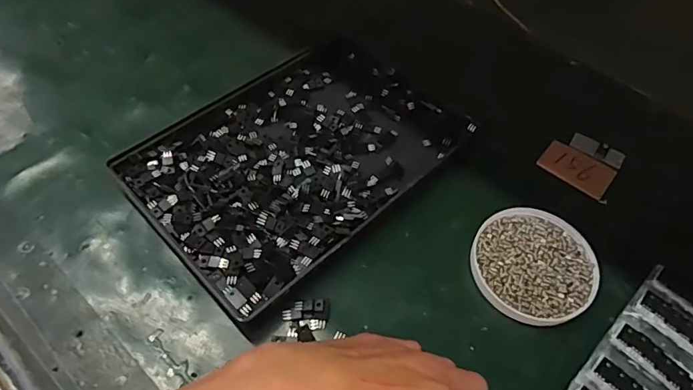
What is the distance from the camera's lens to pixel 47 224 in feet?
1.287

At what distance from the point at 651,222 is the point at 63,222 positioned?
656 millimetres

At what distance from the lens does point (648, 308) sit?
0.353m

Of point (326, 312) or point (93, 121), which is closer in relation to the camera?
point (326, 312)

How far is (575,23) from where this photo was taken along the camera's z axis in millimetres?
1831

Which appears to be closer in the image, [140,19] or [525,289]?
[525,289]

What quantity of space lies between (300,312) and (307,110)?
208 mm

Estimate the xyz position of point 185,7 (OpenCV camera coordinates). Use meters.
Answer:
(-0.189, -0.220, 0.559)

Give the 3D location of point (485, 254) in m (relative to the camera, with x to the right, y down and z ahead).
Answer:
(0.114, 0.049, 0.379)

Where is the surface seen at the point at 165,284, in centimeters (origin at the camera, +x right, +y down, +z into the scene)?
(-14.2, 7.0, 36.6)

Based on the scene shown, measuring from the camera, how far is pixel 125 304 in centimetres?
35.6

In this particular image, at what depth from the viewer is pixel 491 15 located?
58.6cm

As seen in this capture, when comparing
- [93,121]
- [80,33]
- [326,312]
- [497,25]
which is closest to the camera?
[326,312]

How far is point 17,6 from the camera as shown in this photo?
0.539m

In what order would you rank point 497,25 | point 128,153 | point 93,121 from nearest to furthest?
1. point 128,153
2. point 93,121
3. point 497,25

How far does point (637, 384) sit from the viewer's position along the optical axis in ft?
1.052

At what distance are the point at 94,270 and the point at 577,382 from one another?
374mm

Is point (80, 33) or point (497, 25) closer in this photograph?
point (80, 33)

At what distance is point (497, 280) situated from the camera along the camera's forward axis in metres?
0.363

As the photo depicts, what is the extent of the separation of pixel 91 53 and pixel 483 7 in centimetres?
45.9

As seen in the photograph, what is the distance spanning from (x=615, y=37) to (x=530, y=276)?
184.2cm

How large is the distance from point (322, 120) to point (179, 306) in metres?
0.212

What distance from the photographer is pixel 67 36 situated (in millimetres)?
520
